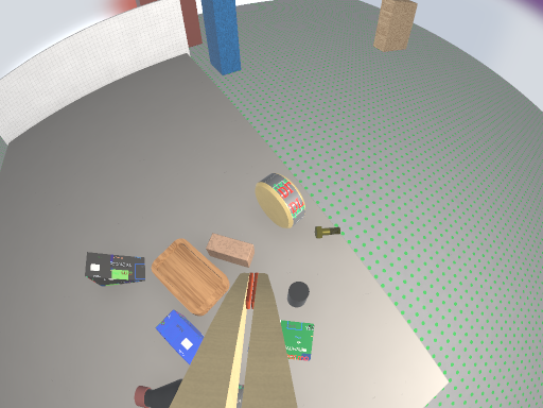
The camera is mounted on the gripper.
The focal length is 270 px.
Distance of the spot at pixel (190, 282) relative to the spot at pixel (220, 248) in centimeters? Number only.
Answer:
7.0
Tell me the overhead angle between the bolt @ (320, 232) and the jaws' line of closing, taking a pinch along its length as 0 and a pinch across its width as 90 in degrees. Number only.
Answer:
5
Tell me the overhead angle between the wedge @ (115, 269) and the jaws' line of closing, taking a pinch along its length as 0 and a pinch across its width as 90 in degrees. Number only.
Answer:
13
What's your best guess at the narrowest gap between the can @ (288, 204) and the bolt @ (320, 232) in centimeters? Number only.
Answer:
2.6
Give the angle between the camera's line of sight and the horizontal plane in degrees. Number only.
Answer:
56
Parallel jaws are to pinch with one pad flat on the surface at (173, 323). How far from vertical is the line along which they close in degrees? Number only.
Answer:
0
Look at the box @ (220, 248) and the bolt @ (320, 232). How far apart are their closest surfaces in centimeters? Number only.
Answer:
9.9
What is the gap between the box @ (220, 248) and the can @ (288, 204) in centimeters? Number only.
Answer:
5.6
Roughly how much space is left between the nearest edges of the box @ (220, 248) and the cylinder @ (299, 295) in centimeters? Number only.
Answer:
7.1
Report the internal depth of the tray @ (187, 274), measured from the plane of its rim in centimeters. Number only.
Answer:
0.9
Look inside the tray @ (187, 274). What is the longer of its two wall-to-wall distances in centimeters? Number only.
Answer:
9.9
